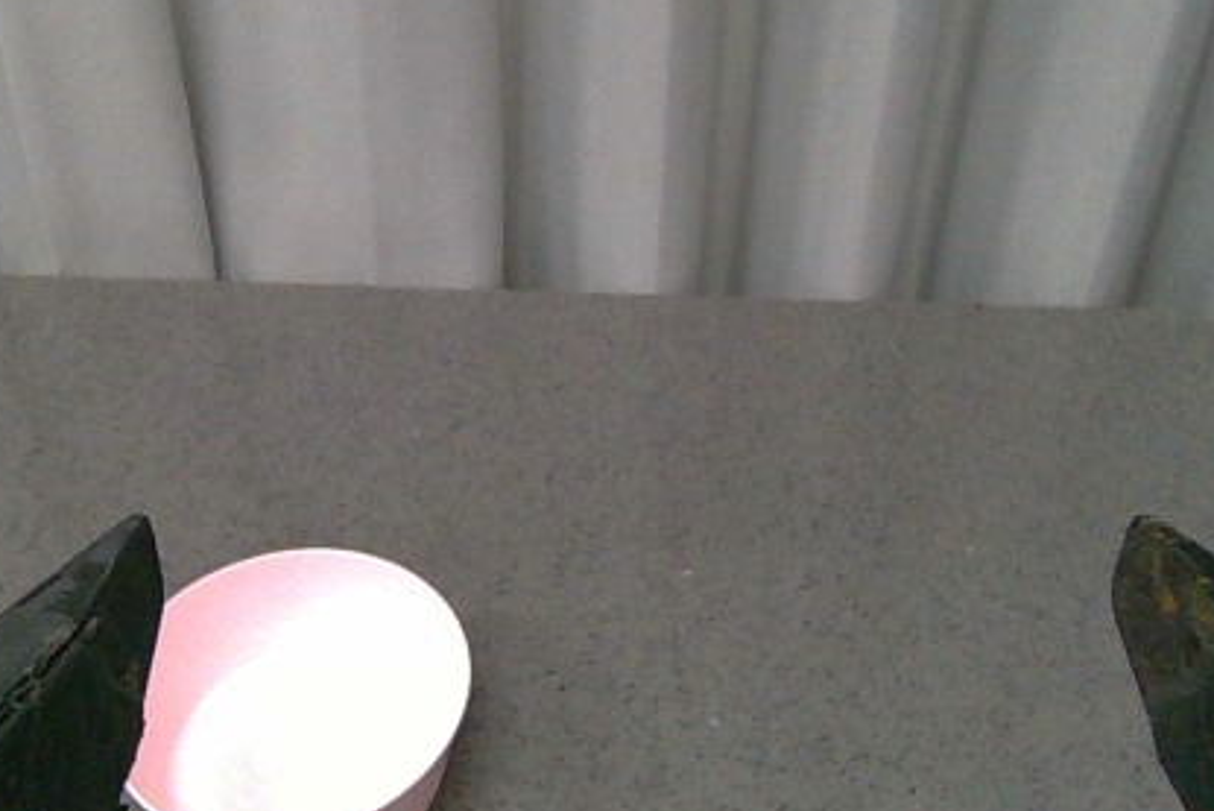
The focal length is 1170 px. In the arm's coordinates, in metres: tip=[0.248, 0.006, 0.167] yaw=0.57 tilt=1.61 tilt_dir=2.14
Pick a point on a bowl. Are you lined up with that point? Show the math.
Bowl: at (299, 712)
Spot straight below the gripper: below the image
Error right in the image ≈ -0.100 m
Error up in the image ≈ 0.236 m
Image right, in the arm's axes = (cos(yaw), sin(yaw)) = (cos(0.57), sin(0.57)) = (0.842, 0.540)
Image up, in the arm's axes = (-sin(yaw), cos(yaw)) = (-0.540, 0.842)
Move = error right · image right + error up · image up = -0.100 · (0.842, 0.540) + 0.236 · (-0.540, 0.842) = (-0.212, 0.145) m
New position = tip + move = (0.248, 0.006) + (-0.212, 0.145) = (0.036, 0.151) m
Length of the move = √((-0.212)² + 0.145²) = 0.257 m
Lined up (within 0.02 m)? 0.257 ≥ 0.02, so no
